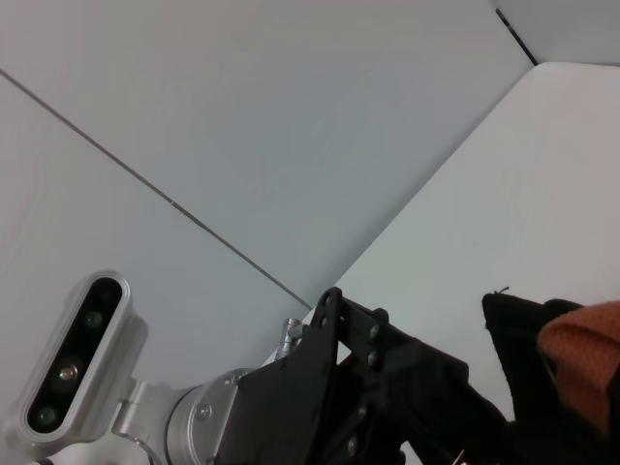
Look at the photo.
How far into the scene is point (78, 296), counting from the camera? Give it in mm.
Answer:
About 268 millimeters
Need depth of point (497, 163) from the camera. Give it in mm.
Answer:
About 613 millimeters
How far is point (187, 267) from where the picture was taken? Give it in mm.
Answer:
About 650 millimeters
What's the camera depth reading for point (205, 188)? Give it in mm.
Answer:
About 625 millimeters
